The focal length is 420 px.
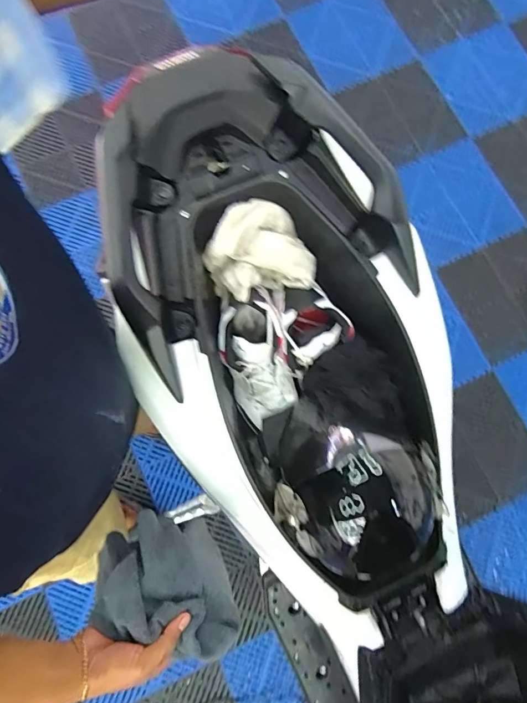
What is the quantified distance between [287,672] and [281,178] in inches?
51.66

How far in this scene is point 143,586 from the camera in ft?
1.577

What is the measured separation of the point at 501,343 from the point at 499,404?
8.16 inches

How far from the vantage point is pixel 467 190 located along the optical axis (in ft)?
5.097

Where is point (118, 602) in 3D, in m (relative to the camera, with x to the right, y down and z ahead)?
(-0.167, 0.288, 0.470)

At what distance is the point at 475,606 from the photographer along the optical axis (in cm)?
62.7

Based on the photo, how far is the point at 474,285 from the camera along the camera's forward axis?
1491 millimetres

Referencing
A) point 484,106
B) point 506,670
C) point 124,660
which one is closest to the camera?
point 124,660

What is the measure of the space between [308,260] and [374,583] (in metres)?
0.507

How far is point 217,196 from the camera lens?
0.637 metres

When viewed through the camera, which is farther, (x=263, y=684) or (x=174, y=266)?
(x=263, y=684)

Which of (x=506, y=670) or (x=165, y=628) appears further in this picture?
(x=506, y=670)

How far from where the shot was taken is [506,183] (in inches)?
64.32

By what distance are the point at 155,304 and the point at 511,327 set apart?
132.9 centimetres

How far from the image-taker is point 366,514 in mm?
642

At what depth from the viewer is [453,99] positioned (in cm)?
162.4

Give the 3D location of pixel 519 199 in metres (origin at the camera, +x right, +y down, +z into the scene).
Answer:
(0.978, -0.580, 1.649)

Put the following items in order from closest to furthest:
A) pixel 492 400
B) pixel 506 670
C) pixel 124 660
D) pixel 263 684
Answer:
pixel 124 660 < pixel 506 670 < pixel 263 684 < pixel 492 400

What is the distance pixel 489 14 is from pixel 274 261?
5.721 feet

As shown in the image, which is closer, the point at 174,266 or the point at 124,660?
the point at 124,660

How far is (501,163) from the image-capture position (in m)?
1.602

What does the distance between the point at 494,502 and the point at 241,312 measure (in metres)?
1.154

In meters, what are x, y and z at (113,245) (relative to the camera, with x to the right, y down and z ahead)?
(-0.202, -0.142, 0.565)
